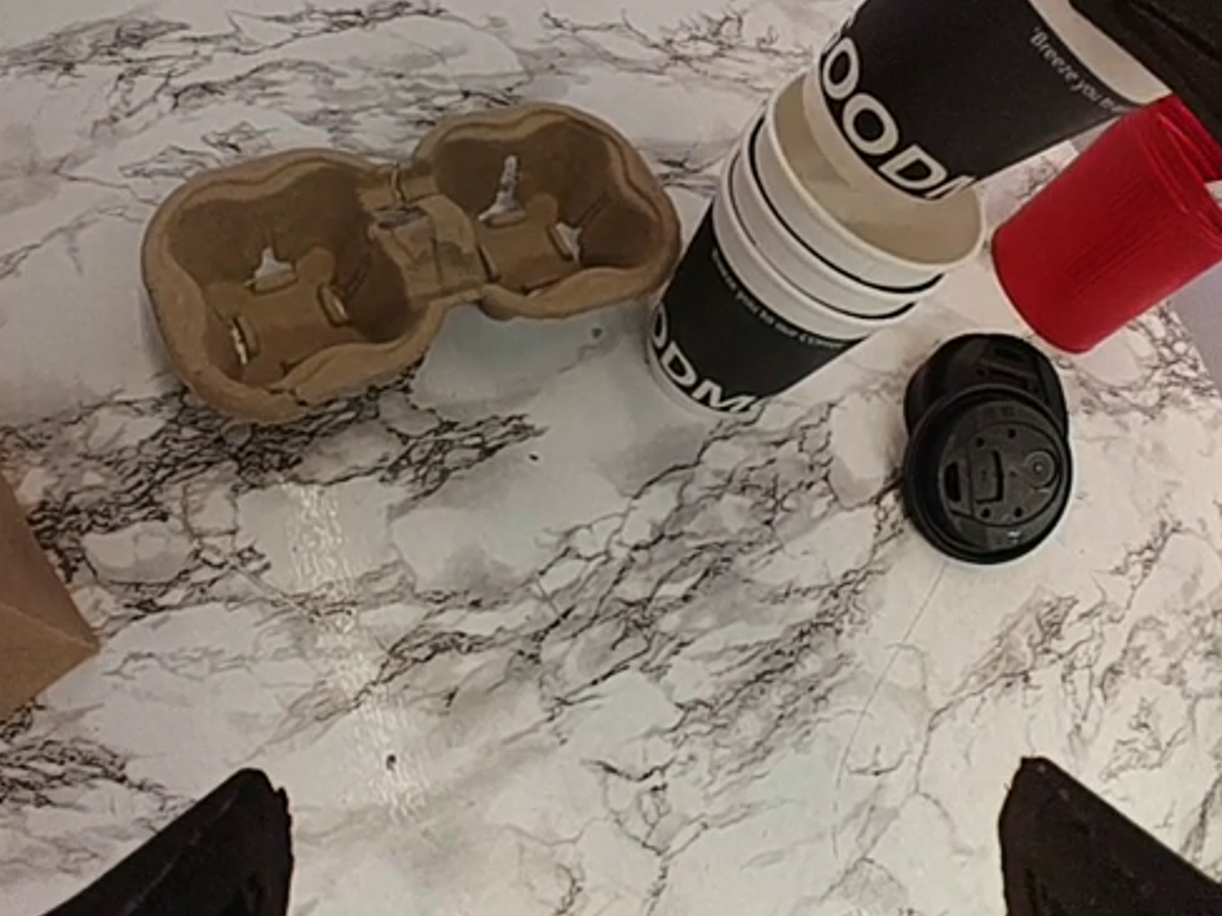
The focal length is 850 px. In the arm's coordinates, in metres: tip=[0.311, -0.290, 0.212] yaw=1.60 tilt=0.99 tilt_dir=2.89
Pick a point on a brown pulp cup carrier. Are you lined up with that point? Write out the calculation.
Brown pulp cup carrier: pixel (304, 272)
Spot straight below the gripper: (415, 808)
Offset right in the picture ≈ -0.065 m
Offset up in the picture ≈ 0.203 m
Picture right, in the arm's axes = (cos(yaw), sin(yaw)) = (cos(1.60), sin(1.60)) = (-0.029, 1.000)
Picture up, in the arm's axes = (-sin(yaw), cos(yaw)) = (-1.000, -0.029)
Move = offset right * picture right + offset up * picture up = -0.065 * (-0.029, 1.000) + 0.203 * (-1.000, -0.029) = (-0.201, -0.071) m
Target = tip + move = (0.311, -0.290) + (-0.201, -0.071) = (0.110, -0.361) m
Distance to move = sqrt((-0.201)^2 + (-0.071)^2) = 0.213 m
Lined up (within 0.02 m)? 0.213 >= 0.02, so no
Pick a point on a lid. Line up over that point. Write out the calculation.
Lid: pixel (989, 455)
Spot straight below the gripper: (415, 808)
Offset right in the picture ≈ 0.244 m
Offset up in the picture ≈ 0.151 m
Picture right, in the arm's axes = (cos(yaw), sin(yaw)) = (cos(1.60), sin(1.60)) = (-0.029, 1.000)
Picture up, in the arm's axes = (-sin(yaw), cos(yaw)) = (-1.000, -0.029)
Move = offset right * picture right + offset up * picture up = 0.244 * (-0.029, 1.000) + 0.151 * (-1.000, -0.029) = (-0.158, 0.240) m
Target = tip + move = (0.311, -0.290) + (-0.158, 0.240) = (0.153, -0.050) m
Distance to move = sqrt((-0.158)^2 + 0.240^2) = 0.287 m
Lined up before moving (within 0.02 m)? 0.287 >= 0.02, so no
